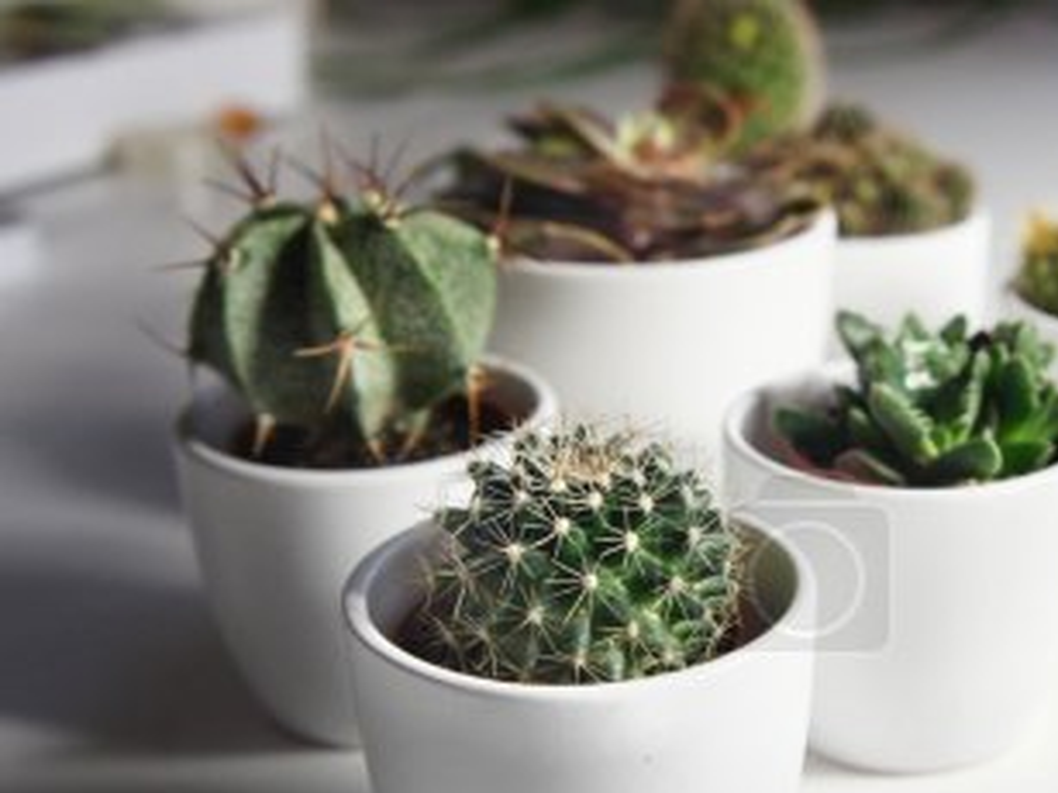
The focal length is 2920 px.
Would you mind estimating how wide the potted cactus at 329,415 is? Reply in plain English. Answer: Best guess: 61 millimeters.
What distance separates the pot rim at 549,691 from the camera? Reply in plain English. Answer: Estimated at 433 millimeters.
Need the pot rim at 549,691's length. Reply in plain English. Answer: My estimate is 71 millimeters.
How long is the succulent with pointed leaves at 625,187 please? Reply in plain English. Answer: Around 73 millimeters, longest side.
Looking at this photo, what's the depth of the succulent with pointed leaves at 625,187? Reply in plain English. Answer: About 585 millimeters from the camera.
